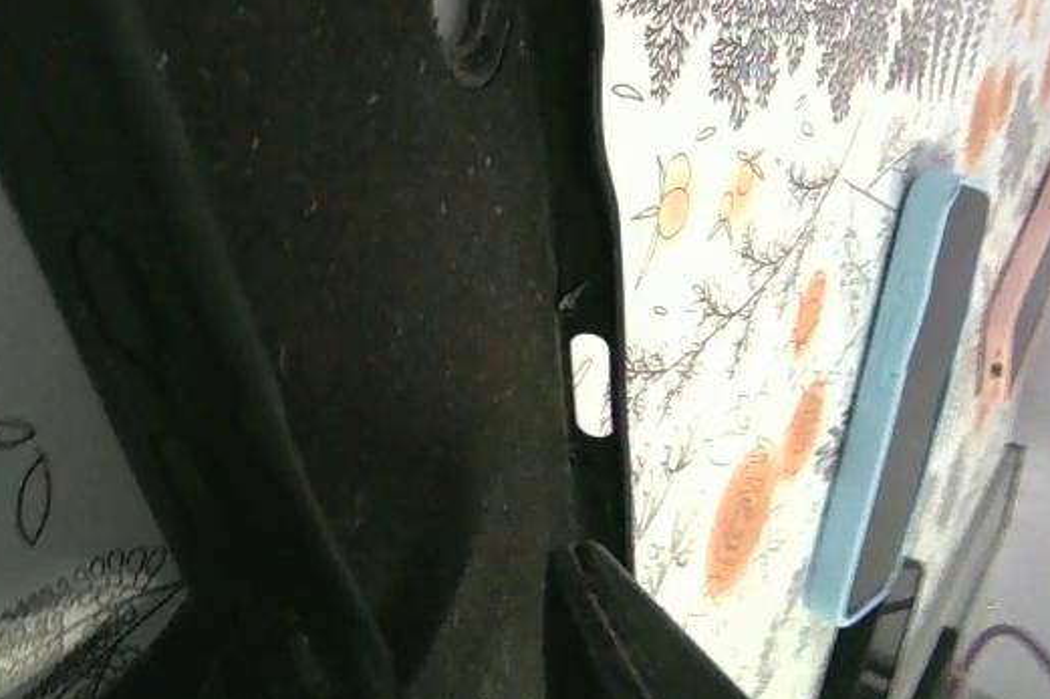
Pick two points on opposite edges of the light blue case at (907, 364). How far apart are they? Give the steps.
Actual size: about 14.8 cm
Opposite edges: (841, 626), (955, 174)
Apparent size = sqrt((955 - 841)^2 + (626 - 174)^2) = 466 px
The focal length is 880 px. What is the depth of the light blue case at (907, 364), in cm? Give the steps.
Distance from the camera = focal length * actual size / apparent size = 880 * 14.8 / 466 = 27.9 cm
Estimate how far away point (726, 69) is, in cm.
15.6
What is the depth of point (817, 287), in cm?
22.2
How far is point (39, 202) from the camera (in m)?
0.067
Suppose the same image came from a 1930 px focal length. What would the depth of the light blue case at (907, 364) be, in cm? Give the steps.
Distance from the camera = focal length * actual size / apparent size = 1930 * 14.8 / 466 = 61.3 cm
